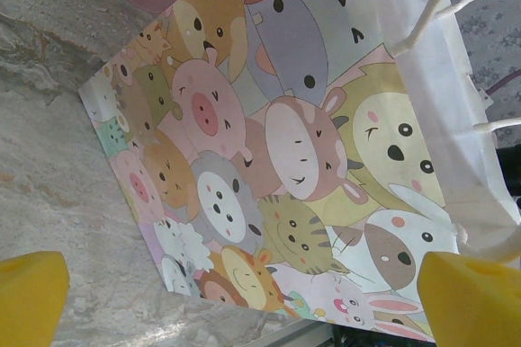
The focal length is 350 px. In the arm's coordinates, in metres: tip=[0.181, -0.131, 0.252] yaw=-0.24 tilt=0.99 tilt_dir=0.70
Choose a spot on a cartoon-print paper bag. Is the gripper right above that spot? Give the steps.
Cartoon-print paper bag: pixel (257, 129)
Spot straight below the gripper: (31, 252)
Offset right in the image: about 0.057 m
Offset up in the image: about 0.065 m
Image right, in the arm's axes = (cos(yaw), sin(yaw)) = (cos(-0.24), sin(-0.24)) = (0.971, -0.238)
Image up, in the arm's axes = (-sin(yaw), cos(yaw)) = (0.238, 0.971)
Move = offset right * image right + offset up * image up = 0.057 * (0.971, -0.238) + 0.065 * (0.238, 0.971) = (0.071, 0.050) m
Target = tip + move = (0.181, -0.131) + (0.071, 0.050) = (0.252, -0.081) m
Distance to move = sqrt(0.071^2 + 0.050^2) = 0.087 m
Lined up (within 0.02 m)? 0.087 >= 0.02, so no
